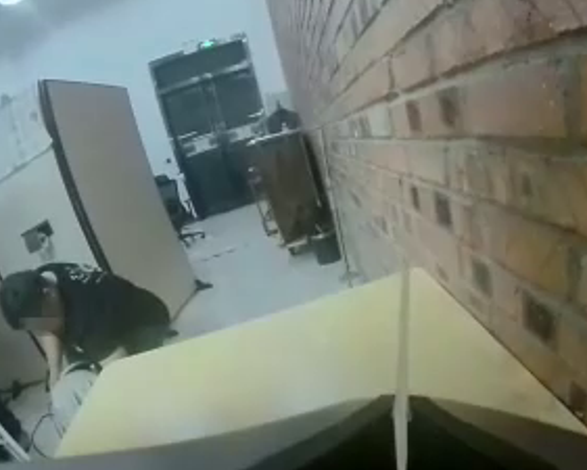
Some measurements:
Which of these two is further from the camera: pixel (170, 151), pixel (247, 270)?
=> pixel (170, 151)
Say the depth of pixel (552, 393).
=> about 0.20 m
which of pixel (168, 168) and pixel (456, 78) does the camera see from farther away
=> pixel (168, 168)
I'm trying to figure out how much farther back pixel (285, 203) is than pixel (326, 67). Any idea?
=> about 1.80 m
